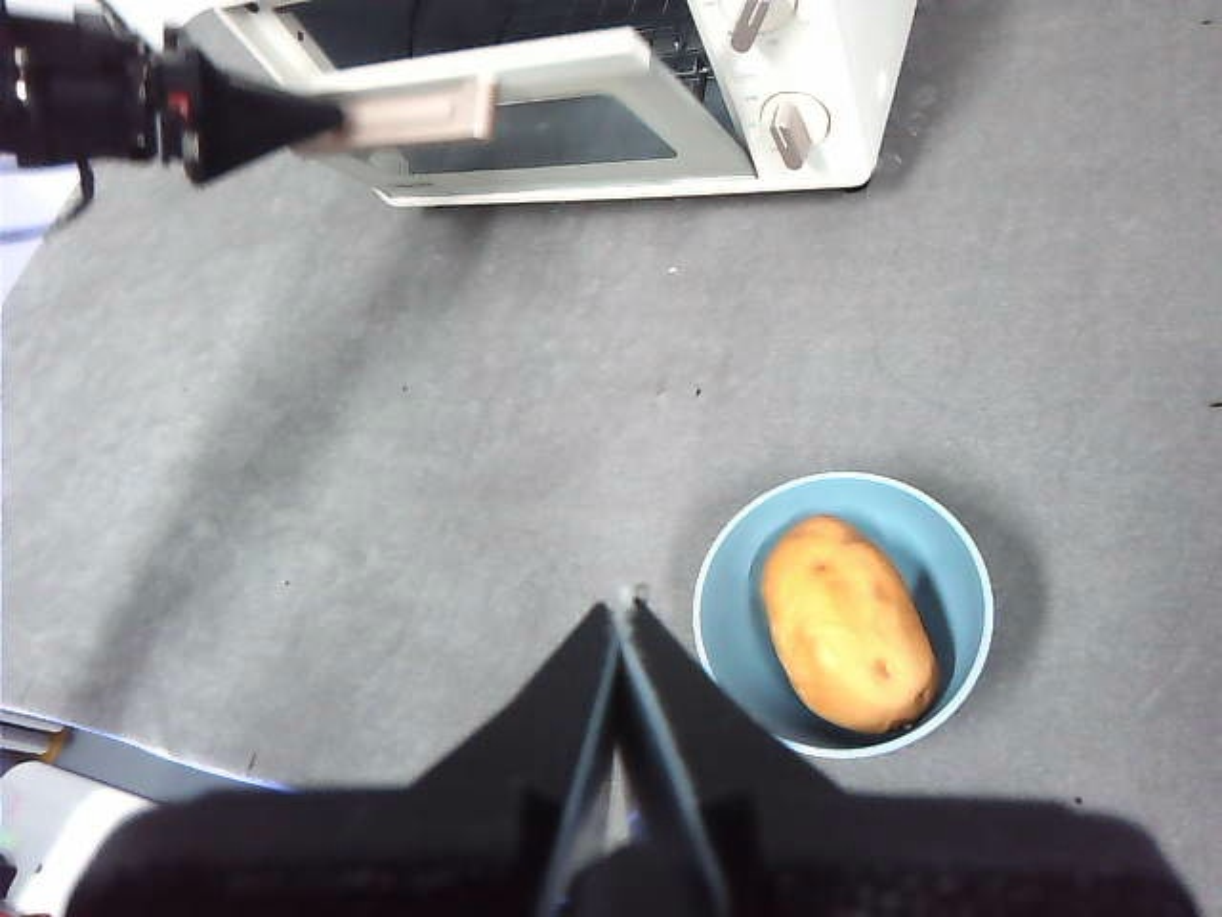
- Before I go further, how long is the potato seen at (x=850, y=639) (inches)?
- 3.7 inches
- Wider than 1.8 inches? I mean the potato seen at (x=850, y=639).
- yes
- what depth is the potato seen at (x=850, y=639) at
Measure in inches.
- 13.6 inches
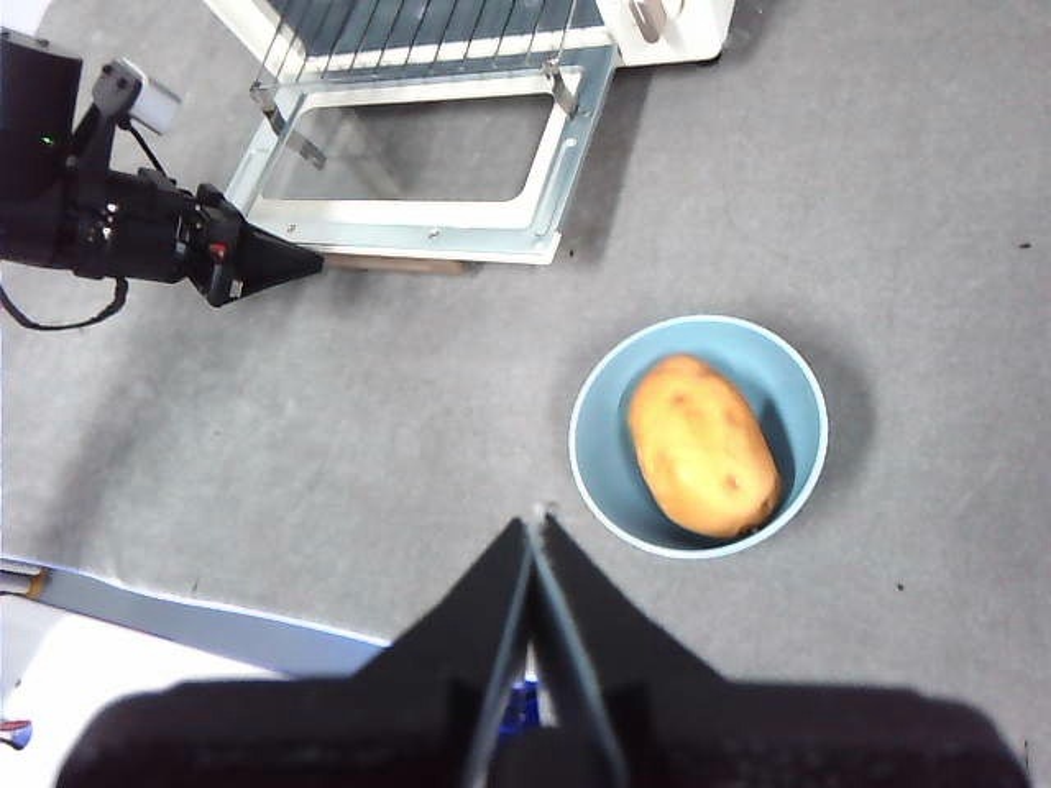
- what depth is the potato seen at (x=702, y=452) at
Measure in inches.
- 13.5 inches
